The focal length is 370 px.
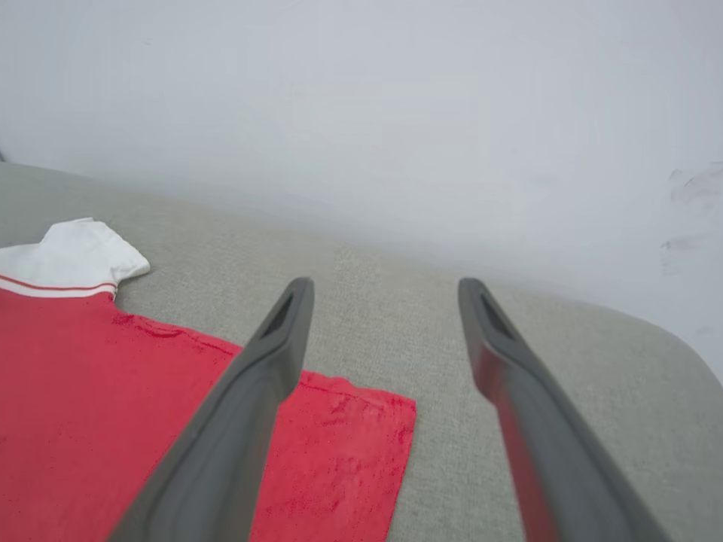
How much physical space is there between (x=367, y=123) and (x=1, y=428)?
0.52 m

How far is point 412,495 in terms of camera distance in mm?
232

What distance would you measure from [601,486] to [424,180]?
55.0cm

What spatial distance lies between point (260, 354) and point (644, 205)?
0.59 meters

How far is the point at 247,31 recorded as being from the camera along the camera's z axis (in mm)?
536

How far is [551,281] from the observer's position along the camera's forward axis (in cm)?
59.5

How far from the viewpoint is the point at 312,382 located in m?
0.28

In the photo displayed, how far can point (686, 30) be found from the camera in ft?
1.21

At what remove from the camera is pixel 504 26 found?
428mm

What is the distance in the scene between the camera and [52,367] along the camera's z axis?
281 mm

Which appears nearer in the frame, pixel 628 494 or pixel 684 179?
pixel 628 494

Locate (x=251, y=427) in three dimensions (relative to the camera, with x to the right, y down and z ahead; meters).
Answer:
(-0.020, 0.029, 0.069)

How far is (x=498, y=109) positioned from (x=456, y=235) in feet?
0.67

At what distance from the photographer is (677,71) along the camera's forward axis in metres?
0.39

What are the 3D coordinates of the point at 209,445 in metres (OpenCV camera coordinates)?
(-0.026, 0.029, 0.063)

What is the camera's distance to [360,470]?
0.786 feet

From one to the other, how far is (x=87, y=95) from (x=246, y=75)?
0.37m

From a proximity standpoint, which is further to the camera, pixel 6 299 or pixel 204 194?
pixel 204 194

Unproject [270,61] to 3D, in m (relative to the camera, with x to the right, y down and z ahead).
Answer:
(-0.136, -0.315, 0.549)

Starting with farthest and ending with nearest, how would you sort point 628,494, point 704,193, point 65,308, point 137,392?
point 704,193
point 65,308
point 137,392
point 628,494

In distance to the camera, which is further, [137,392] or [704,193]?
[704,193]

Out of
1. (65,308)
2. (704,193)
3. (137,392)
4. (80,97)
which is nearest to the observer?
(137,392)

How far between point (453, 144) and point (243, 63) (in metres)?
0.35
